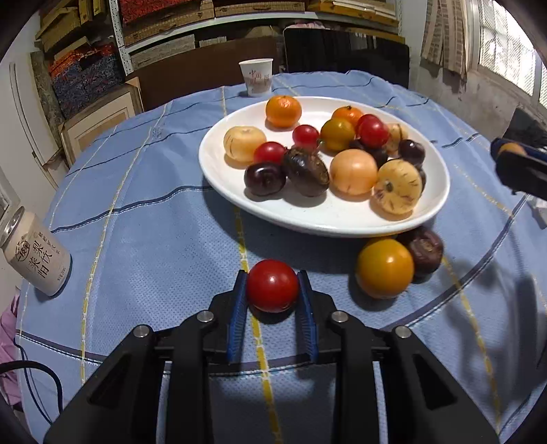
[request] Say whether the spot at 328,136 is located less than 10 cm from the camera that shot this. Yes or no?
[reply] no
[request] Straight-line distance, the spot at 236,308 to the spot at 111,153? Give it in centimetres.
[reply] 42.4
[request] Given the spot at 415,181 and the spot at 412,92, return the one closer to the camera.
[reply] spot at 415,181
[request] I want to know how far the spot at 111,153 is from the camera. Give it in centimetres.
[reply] 31.7
